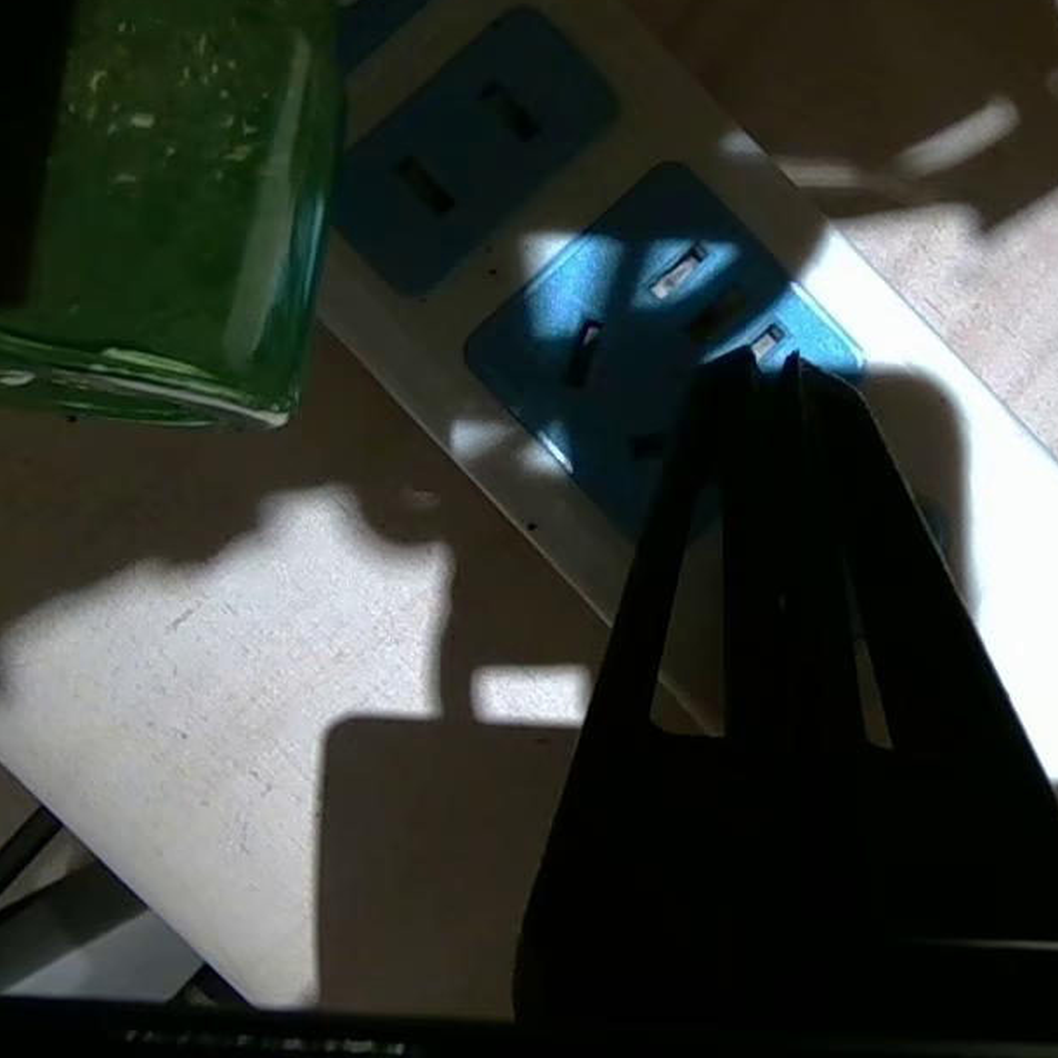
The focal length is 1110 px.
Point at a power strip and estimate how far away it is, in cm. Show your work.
Location: (1044, 573)
Edges: (530, 538), (842, 239)
Size in pixels = √((842 - 530)² + (538 - 239)²) = 432 px
Real size ≈ 5.2 cm
Distance = focal length × real size / size in pixels = 1110 × 5.2 / 432 = 13.4 cm
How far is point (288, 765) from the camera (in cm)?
16.7
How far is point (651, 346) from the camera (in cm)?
13.2
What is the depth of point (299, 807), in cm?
16.6
